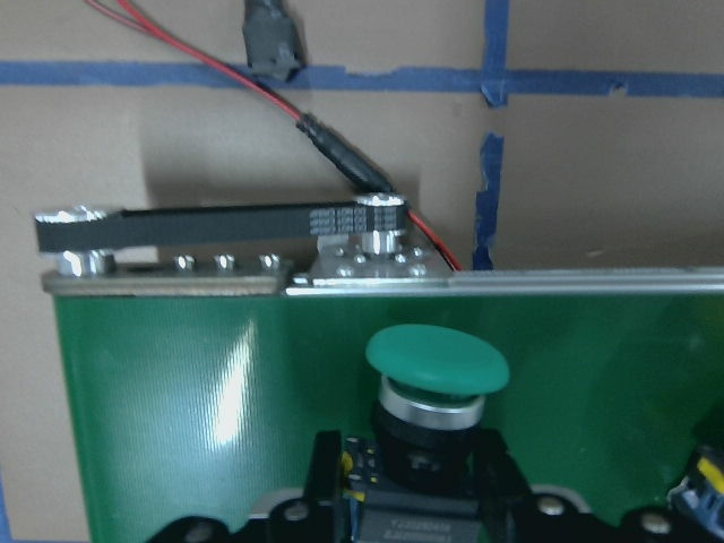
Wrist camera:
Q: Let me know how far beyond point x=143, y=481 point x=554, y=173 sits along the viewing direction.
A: 1.8 inches
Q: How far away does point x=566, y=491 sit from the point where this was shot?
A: 7.0 inches
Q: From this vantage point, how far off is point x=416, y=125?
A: 9.0 inches
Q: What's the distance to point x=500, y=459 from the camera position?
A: 5.3 inches
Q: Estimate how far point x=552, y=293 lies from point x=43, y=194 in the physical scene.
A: 8.6 inches
